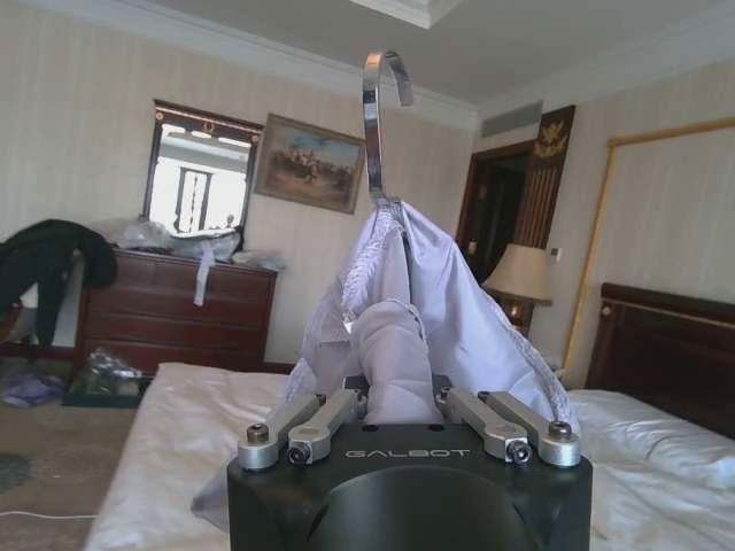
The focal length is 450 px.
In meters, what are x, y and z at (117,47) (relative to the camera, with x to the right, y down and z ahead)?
(-1.721, -1.587, 3.037)

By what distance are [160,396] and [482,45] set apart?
2700 mm

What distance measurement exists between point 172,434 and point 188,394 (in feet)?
0.858

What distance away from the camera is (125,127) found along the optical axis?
3.113m

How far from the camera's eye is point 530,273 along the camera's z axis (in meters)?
2.655

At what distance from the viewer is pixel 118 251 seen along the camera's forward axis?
9.102ft

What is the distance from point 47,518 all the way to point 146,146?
2.416 metres

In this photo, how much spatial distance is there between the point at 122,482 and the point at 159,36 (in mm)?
3188

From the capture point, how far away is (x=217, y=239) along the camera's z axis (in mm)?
3016

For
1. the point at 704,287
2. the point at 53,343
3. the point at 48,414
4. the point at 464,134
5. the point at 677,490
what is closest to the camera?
the point at 677,490

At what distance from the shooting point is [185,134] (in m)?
3.193

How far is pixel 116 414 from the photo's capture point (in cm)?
250.4

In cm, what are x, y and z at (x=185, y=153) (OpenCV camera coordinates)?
(-132.5, -91.5, 321.0)

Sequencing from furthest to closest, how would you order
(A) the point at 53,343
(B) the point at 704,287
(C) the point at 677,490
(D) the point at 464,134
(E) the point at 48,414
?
(D) the point at 464,134, (A) the point at 53,343, (E) the point at 48,414, (B) the point at 704,287, (C) the point at 677,490

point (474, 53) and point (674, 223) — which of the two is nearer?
point (674, 223)

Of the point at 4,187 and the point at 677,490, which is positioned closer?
the point at 677,490

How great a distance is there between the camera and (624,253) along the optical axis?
7.828 ft

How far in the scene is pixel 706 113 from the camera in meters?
2.082

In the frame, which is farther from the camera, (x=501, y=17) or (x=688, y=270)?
(x=501, y=17)

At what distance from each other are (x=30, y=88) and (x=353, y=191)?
227.3 cm

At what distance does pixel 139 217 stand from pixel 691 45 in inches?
134.19

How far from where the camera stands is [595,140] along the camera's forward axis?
2.684 metres

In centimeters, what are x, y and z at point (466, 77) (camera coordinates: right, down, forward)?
(71.3, -152.0, 335.7)
